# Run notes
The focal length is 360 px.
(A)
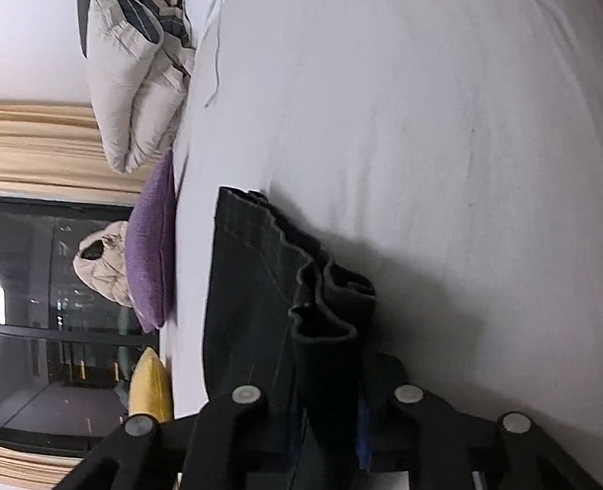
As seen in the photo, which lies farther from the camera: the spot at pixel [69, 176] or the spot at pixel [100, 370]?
the spot at pixel [100, 370]
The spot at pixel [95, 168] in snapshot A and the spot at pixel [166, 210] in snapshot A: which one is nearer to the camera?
the spot at pixel [166, 210] in snapshot A
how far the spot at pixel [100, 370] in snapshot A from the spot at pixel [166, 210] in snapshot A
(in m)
roughly 2.77 metres
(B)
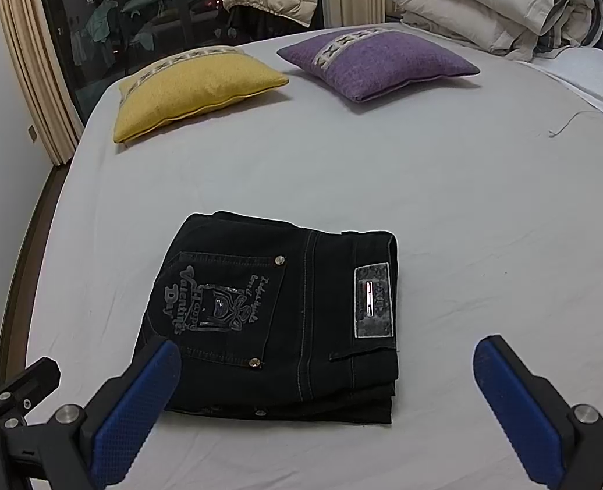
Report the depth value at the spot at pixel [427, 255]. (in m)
roughly 0.39 metres
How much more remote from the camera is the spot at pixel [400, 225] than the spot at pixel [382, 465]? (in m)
roughly 0.20 metres
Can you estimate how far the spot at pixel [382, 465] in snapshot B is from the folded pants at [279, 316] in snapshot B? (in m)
roughly 0.14 metres
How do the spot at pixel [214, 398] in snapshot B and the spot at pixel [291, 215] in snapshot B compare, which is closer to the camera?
the spot at pixel [214, 398] in snapshot B
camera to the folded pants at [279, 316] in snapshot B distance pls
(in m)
roughly 0.26 metres
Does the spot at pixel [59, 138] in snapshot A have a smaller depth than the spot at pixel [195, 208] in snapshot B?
no
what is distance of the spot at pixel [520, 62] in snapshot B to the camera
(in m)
roughly 1.00 metres
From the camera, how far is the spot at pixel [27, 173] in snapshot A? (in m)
roughly 2.01 metres
